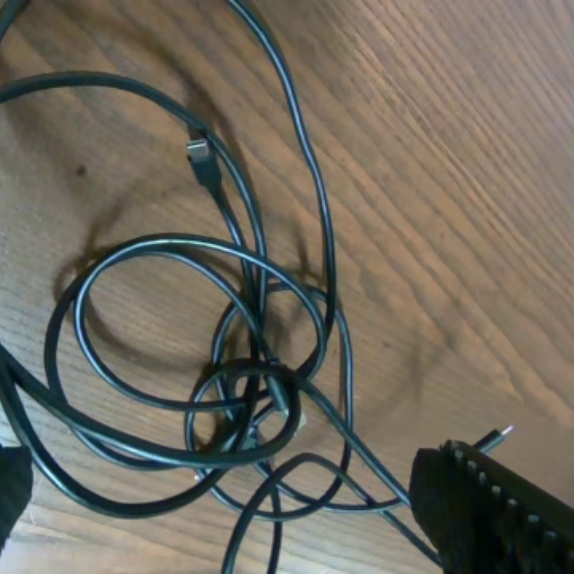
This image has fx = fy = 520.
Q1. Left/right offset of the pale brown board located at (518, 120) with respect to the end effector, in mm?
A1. The lateral offset of the pale brown board located at (518, 120) from the gripper fingertips is 174 millimeters right.

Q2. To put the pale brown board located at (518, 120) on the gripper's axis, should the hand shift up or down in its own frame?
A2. In the tool frame, pointing straight at the pale brown board located at (518, 120) requires the gripper to move up.

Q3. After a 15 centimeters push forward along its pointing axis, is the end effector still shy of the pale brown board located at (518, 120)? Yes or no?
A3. Yes

